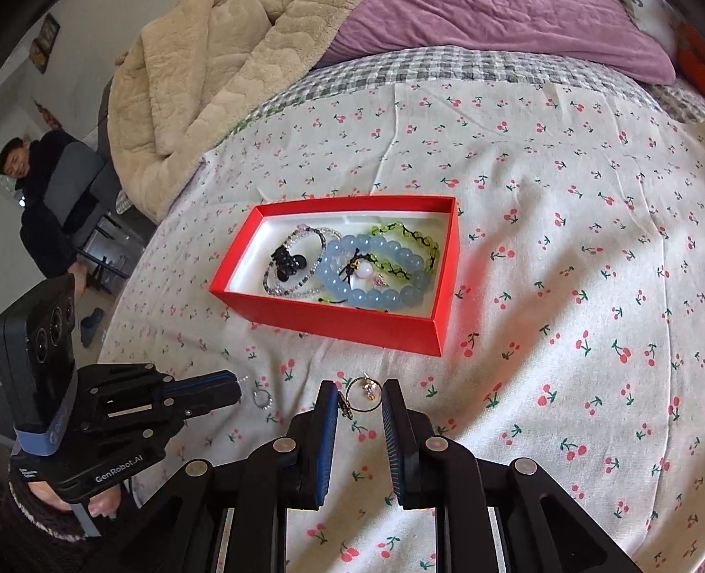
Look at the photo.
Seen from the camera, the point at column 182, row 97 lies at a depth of 53.5cm.
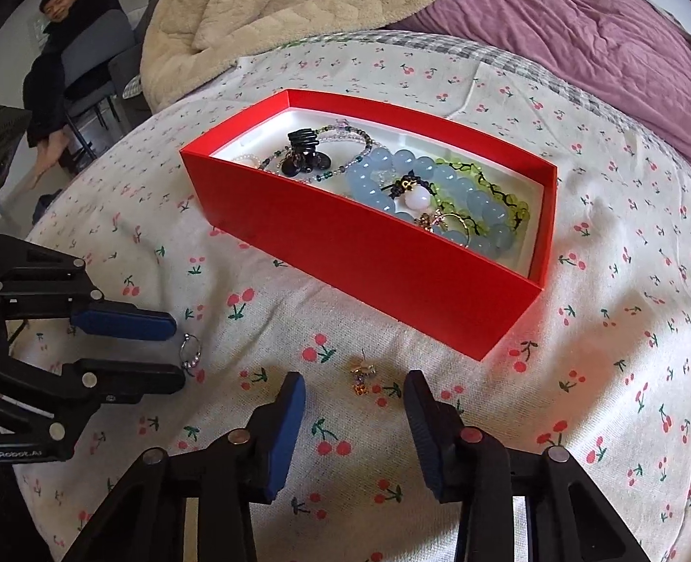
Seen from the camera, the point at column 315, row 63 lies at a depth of 34.0cm.
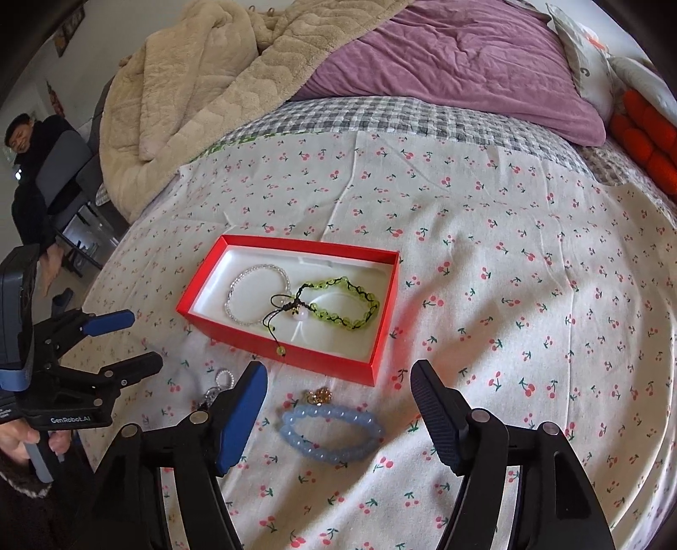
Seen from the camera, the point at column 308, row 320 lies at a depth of 20.2cm.
